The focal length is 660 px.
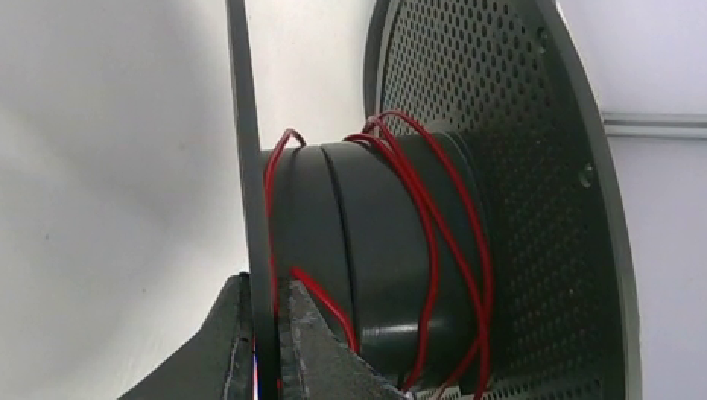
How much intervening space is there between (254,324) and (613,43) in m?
0.836

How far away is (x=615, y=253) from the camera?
0.433 feet

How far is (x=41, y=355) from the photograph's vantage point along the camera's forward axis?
26.8cm

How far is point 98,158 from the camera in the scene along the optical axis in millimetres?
281

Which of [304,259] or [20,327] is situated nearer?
[304,259]

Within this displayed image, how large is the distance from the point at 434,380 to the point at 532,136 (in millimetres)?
72

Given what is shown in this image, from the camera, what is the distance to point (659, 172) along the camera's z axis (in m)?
0.970

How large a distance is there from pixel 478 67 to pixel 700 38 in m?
0.739

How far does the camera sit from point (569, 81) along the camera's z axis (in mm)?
144

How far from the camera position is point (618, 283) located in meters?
0.131

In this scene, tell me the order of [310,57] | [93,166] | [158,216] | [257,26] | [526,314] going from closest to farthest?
1. [526,314]
2. [93,166]
3. [158,216]
4. [257,26]
5. [310,57]

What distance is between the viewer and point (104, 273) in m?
0.291

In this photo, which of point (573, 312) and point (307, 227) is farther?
point (307, 227)

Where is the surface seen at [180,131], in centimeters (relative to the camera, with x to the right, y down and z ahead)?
(-8.9, -3.4, 32.0)

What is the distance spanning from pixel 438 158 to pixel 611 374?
7.5cm

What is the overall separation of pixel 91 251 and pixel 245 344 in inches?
8.44

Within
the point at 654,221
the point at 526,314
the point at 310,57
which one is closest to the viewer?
the point at 526,314

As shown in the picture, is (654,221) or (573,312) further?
(654,221)

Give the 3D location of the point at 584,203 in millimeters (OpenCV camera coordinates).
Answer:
(46, 1, 139)

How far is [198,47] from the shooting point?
0.325m

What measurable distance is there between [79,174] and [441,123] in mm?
167

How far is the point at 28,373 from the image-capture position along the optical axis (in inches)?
10.38

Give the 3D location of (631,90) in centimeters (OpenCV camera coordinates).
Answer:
(37.1, -14.8, 92.7)
